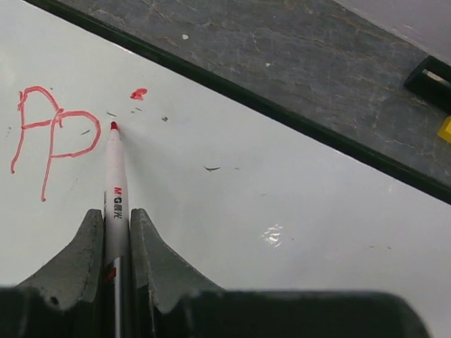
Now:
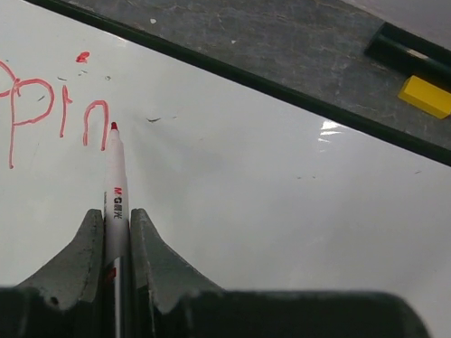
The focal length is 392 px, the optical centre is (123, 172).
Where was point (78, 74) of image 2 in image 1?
[131, 111]
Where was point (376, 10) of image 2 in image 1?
[418, 41]
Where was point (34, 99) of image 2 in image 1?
[78, 132]
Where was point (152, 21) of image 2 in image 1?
[184, 36]
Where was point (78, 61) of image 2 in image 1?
[133, 97]
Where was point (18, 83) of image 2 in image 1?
[61, 114]
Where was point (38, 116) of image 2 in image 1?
[80, 150]
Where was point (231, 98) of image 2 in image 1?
[305, 154]
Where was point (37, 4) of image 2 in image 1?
[92, 32]
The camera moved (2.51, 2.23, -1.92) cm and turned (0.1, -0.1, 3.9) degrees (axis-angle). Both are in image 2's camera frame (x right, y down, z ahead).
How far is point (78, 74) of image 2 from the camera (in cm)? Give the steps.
Match in image 1: (131, 111)
Lens distortion: small
With the camera's turn undone = (131, 111) rotated by (-0.1, 0.1, -3.9) degrees = (128, 111)
Shift in x = 128 - 78 = 50 px
Pixels from centre = 128 - 123 = 5 px
Depth = (focal length * move right - pixels from centre * move ahead) / shift = (392 * 2.51 - 5 * (-1.92)) / 50 = (983.92 - (-9.6)) / 50 = 993.52 / 50 = 19.9 cm
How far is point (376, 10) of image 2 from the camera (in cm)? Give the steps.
Match in image 1: (418, 41)
Lens distortion: small
With the camera's turn undone = (418, 41) rotated by (-0.1, 0.1, -3.9) degrees = (409, 22)
Shift in x = 409 - 376 = 33 px
Pixels from centre = 409 - 123 = 286 px
Depth = (focal length * move right - pixels from centre * move ahead) / shift = (392 * 2.51 - 286 * (-1.92)) / 33 = (983.92 - (-549.12)) / 33 = 1533.04 / 33 = 46.5 cm
